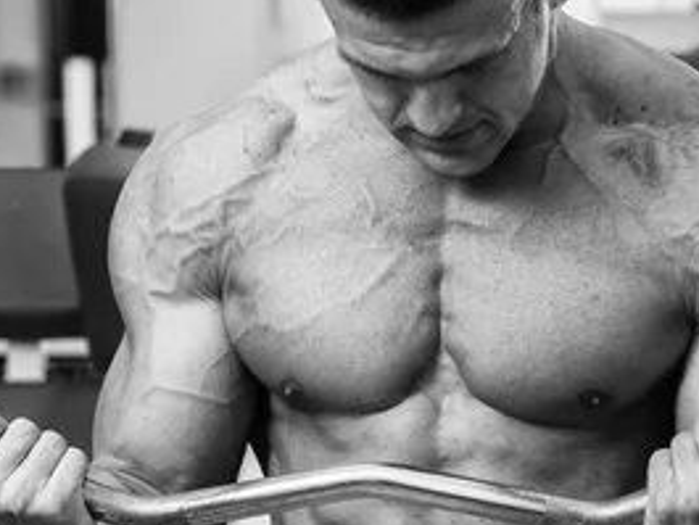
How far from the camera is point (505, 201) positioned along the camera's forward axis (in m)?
2.10

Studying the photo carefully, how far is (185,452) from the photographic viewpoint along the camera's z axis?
2.10 meters

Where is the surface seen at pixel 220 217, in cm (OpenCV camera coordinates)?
(-11, -4, 213)

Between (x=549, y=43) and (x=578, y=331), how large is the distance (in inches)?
9.4

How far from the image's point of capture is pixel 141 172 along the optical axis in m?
2.20

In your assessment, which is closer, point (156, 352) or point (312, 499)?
point (312, 499)

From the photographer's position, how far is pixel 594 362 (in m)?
2.04

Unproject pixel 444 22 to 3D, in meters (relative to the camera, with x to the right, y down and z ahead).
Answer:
(0.07, -0.18, 1.87)

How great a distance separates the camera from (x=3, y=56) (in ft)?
25.9

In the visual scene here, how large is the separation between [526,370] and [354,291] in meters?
0.16

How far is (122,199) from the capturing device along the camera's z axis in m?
2.21

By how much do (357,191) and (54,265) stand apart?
1546 millimetres

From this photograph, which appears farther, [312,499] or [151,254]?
[151,254]

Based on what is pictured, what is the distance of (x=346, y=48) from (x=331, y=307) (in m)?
0.25

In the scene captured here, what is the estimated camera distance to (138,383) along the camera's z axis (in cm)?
213

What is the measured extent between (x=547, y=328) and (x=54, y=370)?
1.75m

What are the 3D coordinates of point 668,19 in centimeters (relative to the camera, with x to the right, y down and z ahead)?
(62, -47, 482)

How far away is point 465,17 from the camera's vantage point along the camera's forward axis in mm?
1879

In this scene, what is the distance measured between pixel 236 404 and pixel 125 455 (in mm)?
107

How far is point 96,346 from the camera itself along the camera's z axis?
3.41 m
